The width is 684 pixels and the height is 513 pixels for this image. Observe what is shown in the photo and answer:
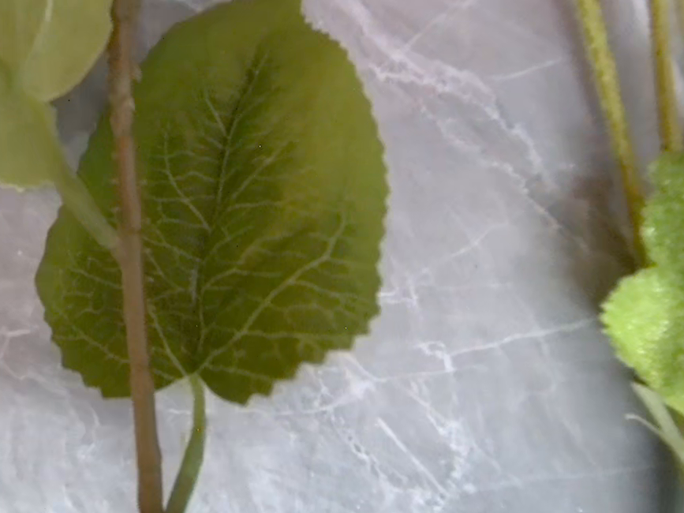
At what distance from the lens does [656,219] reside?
13.1cm

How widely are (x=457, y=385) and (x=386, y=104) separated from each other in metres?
0.064

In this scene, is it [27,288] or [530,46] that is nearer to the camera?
[27,288]

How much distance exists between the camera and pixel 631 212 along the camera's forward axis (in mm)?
148

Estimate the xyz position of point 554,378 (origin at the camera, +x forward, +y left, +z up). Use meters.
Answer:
(0.147, -0.045, -0.026)

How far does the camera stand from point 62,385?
0.112 meters

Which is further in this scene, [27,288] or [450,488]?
[450,488]

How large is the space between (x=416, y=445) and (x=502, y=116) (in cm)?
7.4

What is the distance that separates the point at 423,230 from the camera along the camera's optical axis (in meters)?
0.136

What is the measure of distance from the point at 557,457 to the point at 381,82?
9.2 cm

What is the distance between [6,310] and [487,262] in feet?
0.373

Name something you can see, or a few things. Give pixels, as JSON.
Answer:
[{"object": "brown stem", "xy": [133, 273]}]

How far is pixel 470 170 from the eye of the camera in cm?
13.9

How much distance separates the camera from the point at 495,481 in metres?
0.144

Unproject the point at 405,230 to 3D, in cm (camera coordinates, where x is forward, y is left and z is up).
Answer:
(13.5, -1.2, 0.6)

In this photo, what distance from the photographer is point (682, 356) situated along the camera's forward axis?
0.436 feet

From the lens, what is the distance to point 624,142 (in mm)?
147

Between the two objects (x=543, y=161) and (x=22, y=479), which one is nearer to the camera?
(x=22, y=479)
